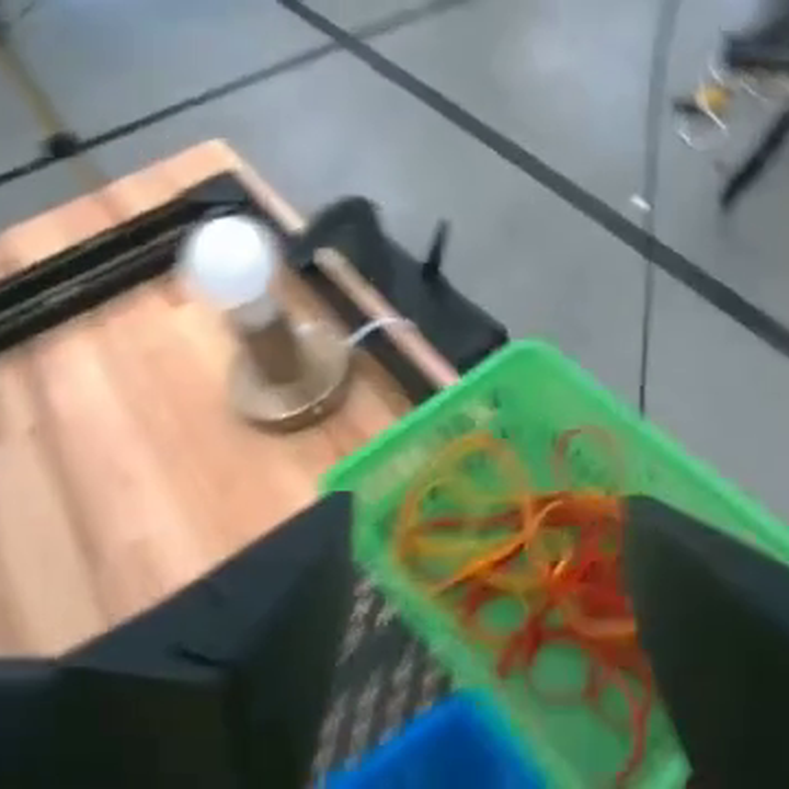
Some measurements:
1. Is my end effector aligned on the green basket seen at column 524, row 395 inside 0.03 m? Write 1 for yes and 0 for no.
0
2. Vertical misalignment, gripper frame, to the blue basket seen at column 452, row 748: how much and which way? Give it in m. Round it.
0.12 m down
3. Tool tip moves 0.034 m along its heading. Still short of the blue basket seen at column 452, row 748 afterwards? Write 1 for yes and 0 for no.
1
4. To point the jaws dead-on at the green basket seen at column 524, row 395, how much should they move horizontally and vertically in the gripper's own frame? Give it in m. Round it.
0.03 m right, 0.05 m down
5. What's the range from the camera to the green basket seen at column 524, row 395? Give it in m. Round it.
0.31 m
